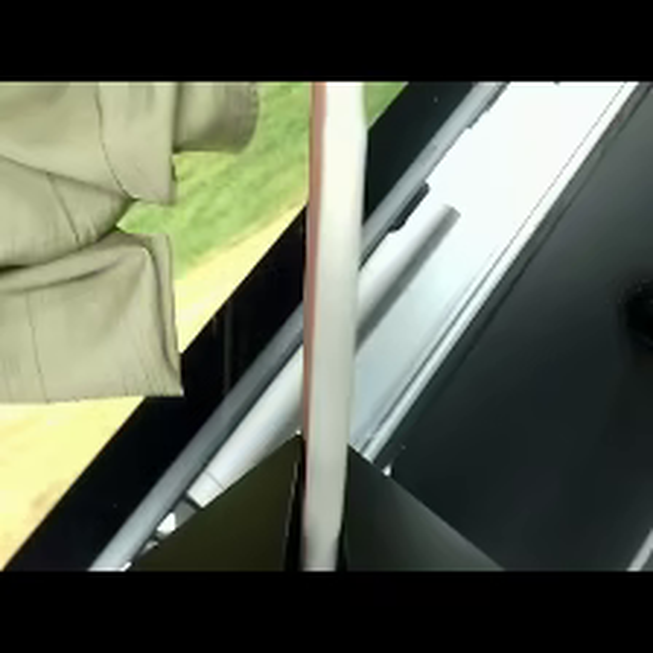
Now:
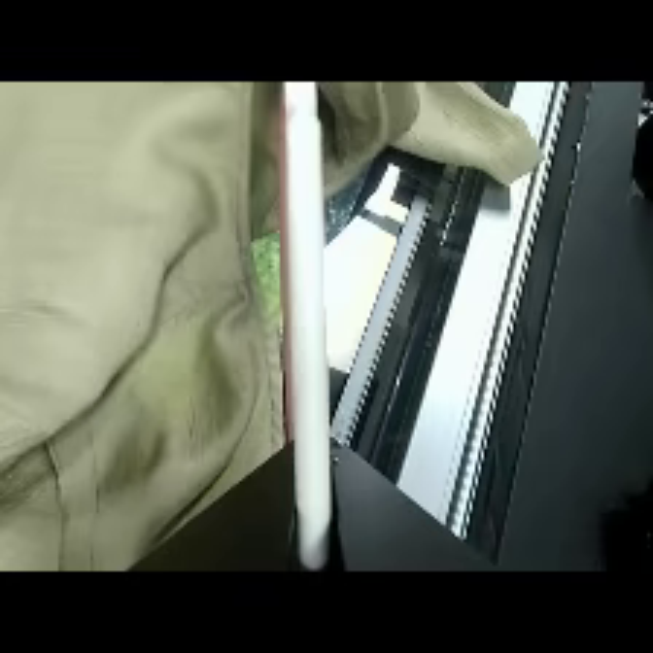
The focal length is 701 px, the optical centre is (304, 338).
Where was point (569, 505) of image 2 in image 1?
[598, 265]
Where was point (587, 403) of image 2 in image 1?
[651, 187]
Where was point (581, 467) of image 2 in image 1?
[622, 239]
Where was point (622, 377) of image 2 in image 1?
out of view
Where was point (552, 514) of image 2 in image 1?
[578, 267]
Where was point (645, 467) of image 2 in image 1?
out of view
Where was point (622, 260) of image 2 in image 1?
out of view
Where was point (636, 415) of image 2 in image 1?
out of view
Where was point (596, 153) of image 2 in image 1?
out of view
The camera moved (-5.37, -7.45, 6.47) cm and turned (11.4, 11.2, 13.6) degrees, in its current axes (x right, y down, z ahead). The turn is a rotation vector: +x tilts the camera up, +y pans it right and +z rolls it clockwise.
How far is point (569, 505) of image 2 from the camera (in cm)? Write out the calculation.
Match in image 1: (598, 265)
Lens distortion: small
Corrected for the turn = (598, 265) rotated by (-11.4, -11.2, -13.6) degrees = (439, 357)
Disparity in y = 357 - 505 = -148 px
Pixels from centre = 357 - 338 = 19 px
Depth = (focal length * move down - pixels from centre * move ahead) / disparity = (701 * (-7.45) - 19 * 6.47) / (-148) = (-5222.45 - 122.93) / (-148) = -5345.38 / (-148) = 36.1 cm
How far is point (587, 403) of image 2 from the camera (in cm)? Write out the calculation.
Match in image 1: (651, 187)
Lens distortion: small
Corrected for the turn = (651, 187) rotated by (-11.4, -11.2, -13.6) degrees = (463, 279)
Disparity in x = 463 - 587 = -124 px
Pixels from centre = 463 - 304 = 159 px
Depth = (focal length * move right - pixels from centre * move ahead) / disparity = (701 * (-5.37) - 159 * 6.47) / (-124) = (-3764.37 - 1028.73) / (-124) = -4793.1 / (-124) = 38.7 cm
